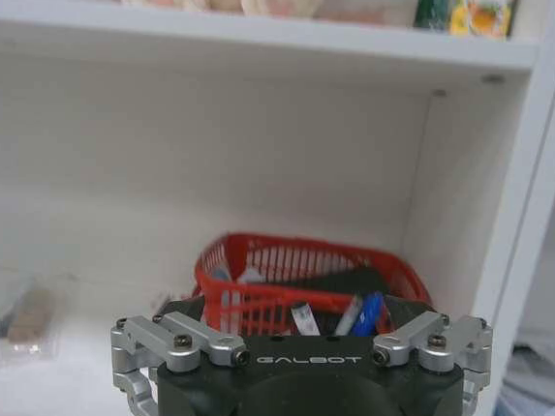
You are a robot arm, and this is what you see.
farther from lens, the spot at pixel (166, 93) or the spot at pixel (11, 242): the spot at pixel (11, 242)
the spot at pixel (165, 118) observed depth: 21 inches
the spot at pixel (370, 94) camera range: 19 inches
